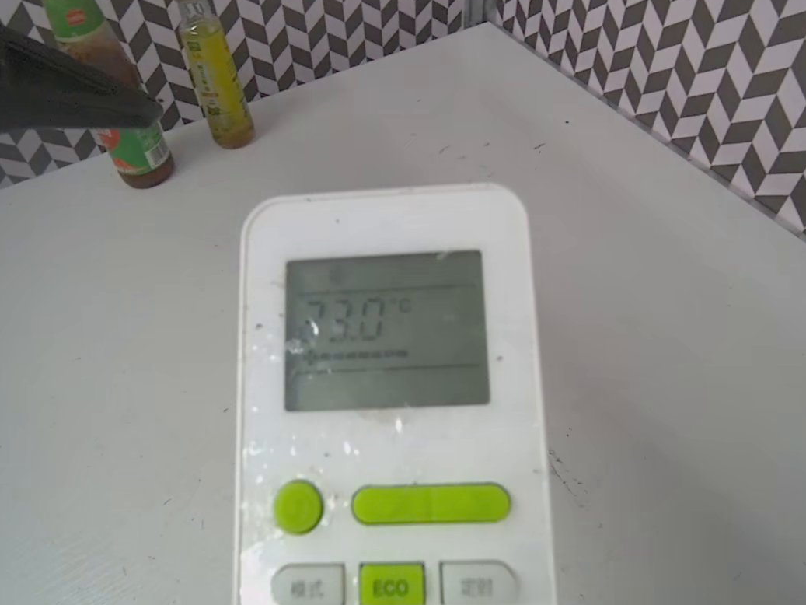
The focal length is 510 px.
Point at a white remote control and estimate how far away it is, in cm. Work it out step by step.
Position in the image: (390, 366)
Endpoints: (237, 505), (548, 490)
Span in pixels = √((548 − 237)² + (505 − 490)²) = 311 px
True span ≈ 5.5 cm
Distance = focal length × true span / span in pixels = 510 × 5.5 / 311 = 9.0 cm
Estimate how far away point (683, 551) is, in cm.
29.2
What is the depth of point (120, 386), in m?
0.385
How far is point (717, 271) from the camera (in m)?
0.418
